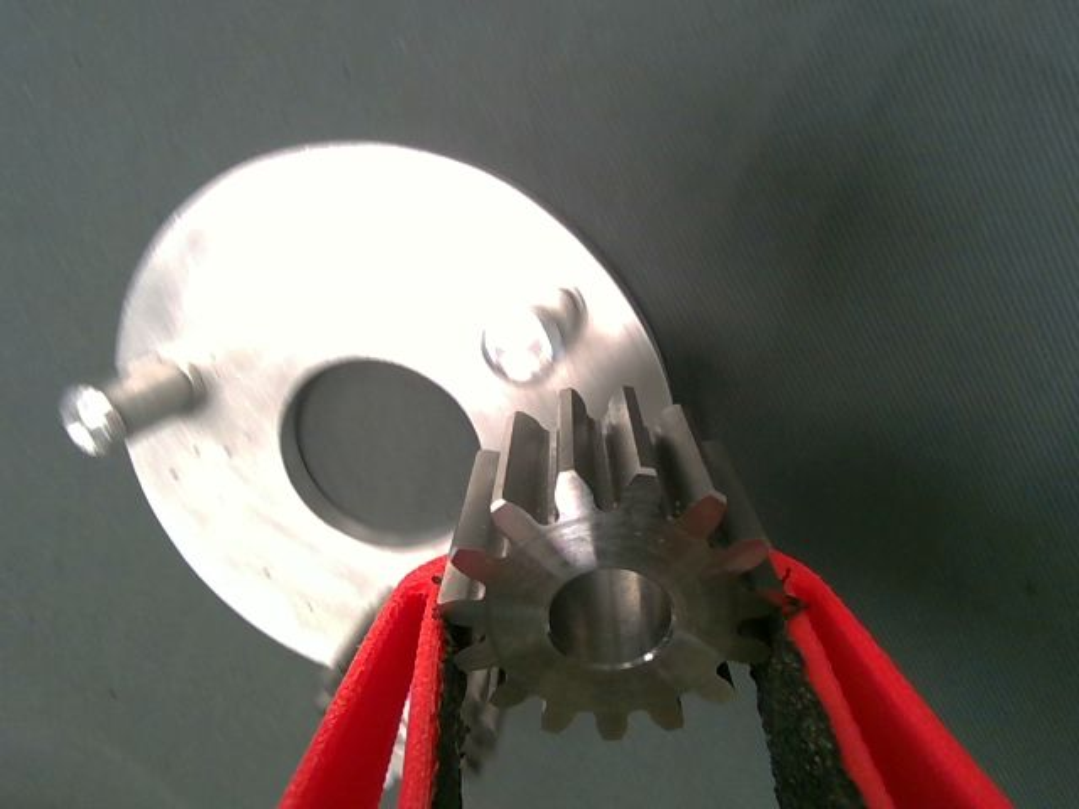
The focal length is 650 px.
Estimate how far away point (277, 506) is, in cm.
16.9
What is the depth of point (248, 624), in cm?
19.1
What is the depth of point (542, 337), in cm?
13.9
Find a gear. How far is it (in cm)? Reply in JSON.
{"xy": [612, 543], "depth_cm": 7.4}
